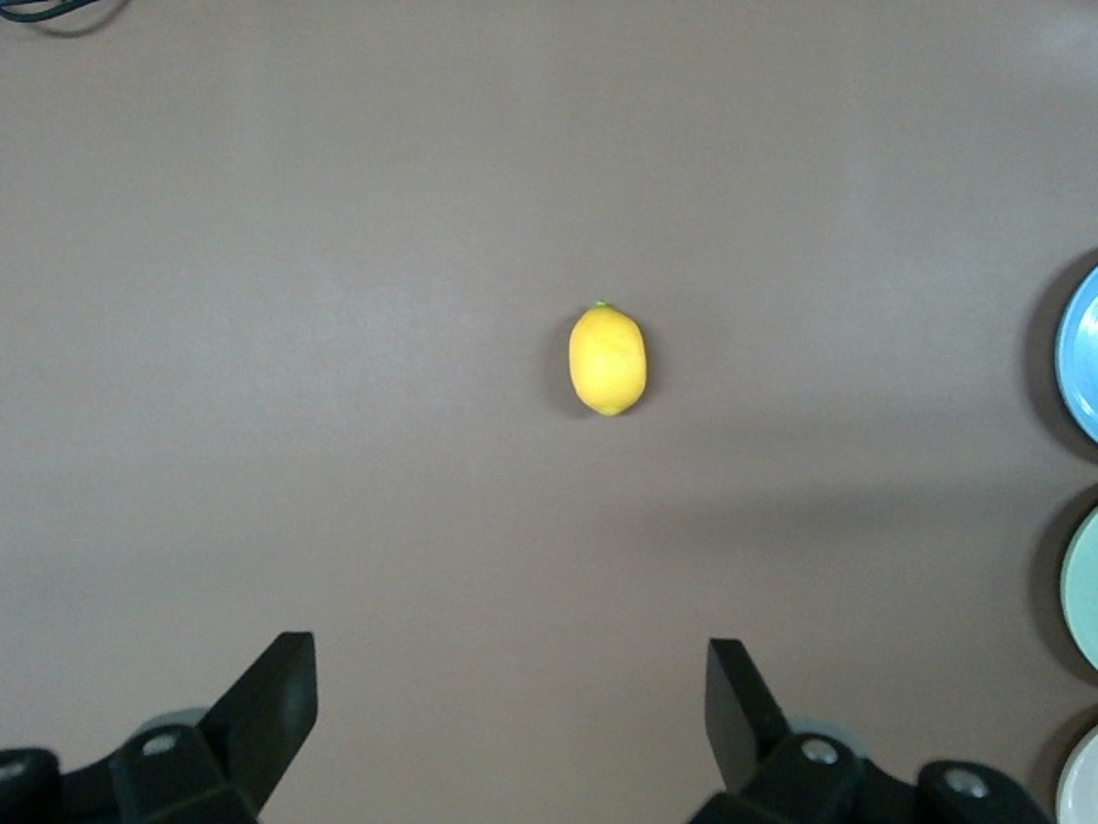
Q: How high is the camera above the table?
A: 574 mm
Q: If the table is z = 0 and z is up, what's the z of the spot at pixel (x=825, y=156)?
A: 0 mm
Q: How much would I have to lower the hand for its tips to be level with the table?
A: 414 mm
